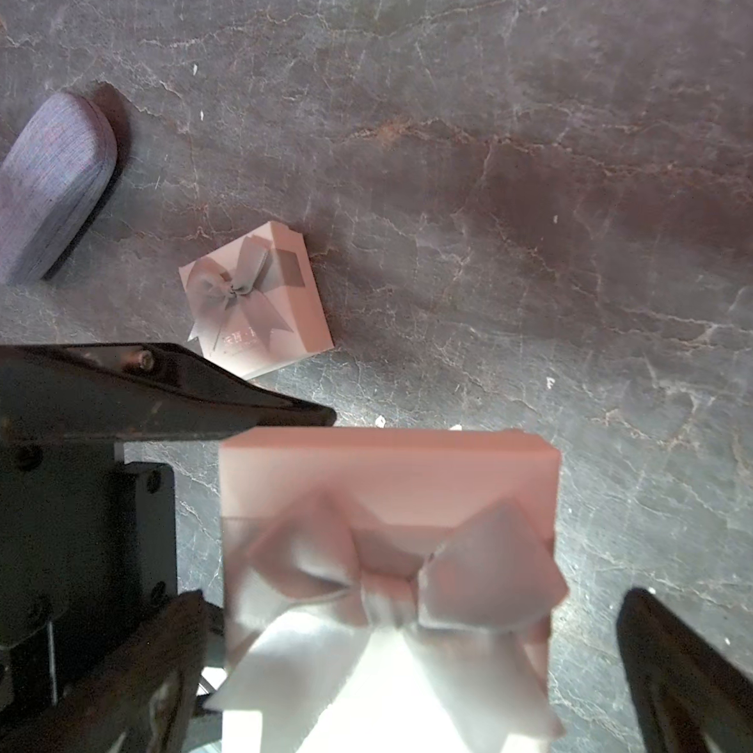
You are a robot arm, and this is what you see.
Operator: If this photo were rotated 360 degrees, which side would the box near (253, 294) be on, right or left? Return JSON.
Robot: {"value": "left"}
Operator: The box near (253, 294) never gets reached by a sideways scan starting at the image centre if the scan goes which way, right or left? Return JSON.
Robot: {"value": "right"}
